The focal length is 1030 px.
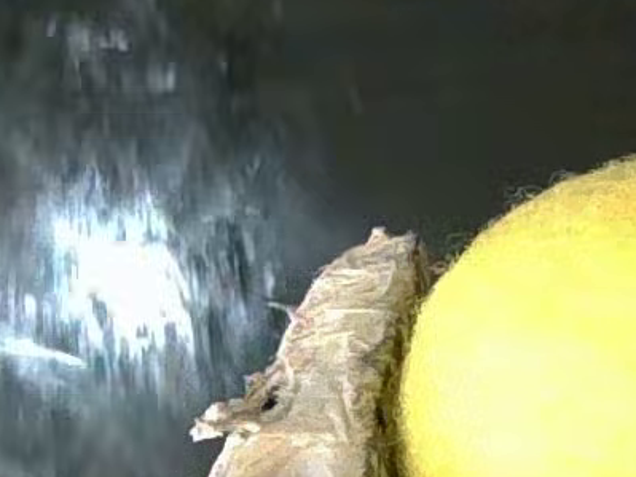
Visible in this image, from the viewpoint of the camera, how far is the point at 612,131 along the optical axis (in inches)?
10.70

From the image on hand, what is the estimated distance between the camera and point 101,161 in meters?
0.325

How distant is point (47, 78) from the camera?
0.332 m

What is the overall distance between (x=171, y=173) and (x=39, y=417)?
0.082 m

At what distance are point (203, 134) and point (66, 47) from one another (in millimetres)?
49

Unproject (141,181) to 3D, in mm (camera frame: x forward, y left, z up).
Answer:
(320, 48, 16)

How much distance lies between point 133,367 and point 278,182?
0.069 m

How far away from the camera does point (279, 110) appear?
0.306 metres

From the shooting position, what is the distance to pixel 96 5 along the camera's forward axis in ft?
1.075

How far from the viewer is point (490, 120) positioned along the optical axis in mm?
284

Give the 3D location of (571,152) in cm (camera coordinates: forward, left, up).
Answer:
(27.5, -6.8, 2.4)

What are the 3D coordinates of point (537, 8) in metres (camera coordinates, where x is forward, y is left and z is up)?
(0.283, -0.060, 0.063)

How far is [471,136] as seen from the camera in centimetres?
28.6

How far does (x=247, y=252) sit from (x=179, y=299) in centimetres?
2.5

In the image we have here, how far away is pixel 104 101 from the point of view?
325 mm

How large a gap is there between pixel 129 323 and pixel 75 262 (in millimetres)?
24

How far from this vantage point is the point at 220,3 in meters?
0.314
